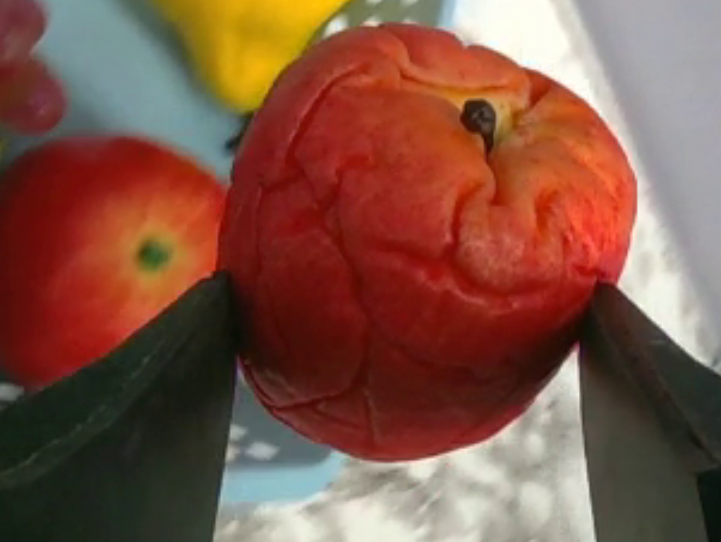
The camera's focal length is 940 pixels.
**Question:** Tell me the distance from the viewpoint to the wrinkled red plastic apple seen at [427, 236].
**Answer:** Looking through the camera, the wrinkled red plastic apple seen at [427, 236] is about 0.124 m away.

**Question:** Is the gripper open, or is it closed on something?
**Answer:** Closed on a wrinkled red fruit

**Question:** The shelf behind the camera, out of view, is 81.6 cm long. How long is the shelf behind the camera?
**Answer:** 81.6 cm

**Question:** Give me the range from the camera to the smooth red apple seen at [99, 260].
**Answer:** The distance from the camera to the smooth red apple seen at [99, 260] is 0.240 m.

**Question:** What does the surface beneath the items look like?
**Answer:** Light blue and mottled white-grey

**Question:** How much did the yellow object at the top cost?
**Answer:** Can't tell from the photo

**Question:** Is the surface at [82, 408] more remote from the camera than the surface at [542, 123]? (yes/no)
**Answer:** No.

